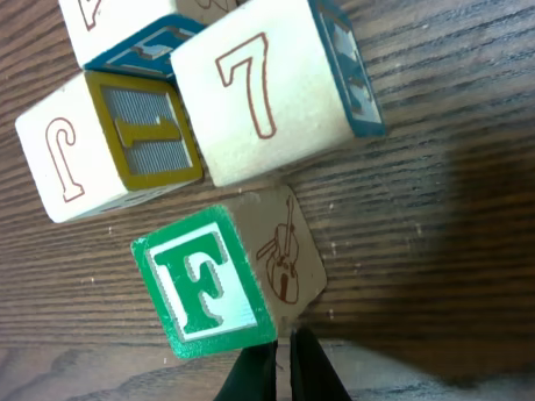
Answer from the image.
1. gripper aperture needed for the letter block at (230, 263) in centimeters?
2.9
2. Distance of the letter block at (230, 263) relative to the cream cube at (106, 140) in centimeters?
4.1
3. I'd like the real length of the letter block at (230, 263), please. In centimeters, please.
4.1
